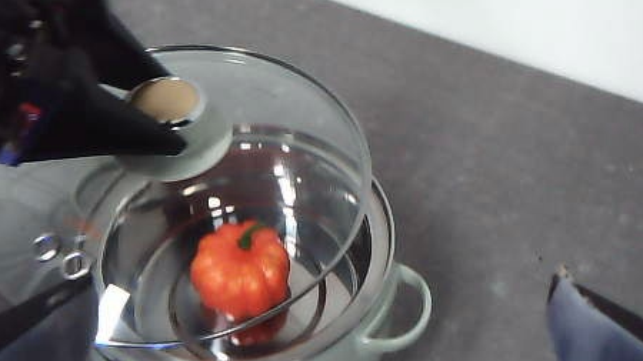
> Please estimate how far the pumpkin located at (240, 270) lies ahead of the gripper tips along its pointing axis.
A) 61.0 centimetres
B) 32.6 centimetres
B
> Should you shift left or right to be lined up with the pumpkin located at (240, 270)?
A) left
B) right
A
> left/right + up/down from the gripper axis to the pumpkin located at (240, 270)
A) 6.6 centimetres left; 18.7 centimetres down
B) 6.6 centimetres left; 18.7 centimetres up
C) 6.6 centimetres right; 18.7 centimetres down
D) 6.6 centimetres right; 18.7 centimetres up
A
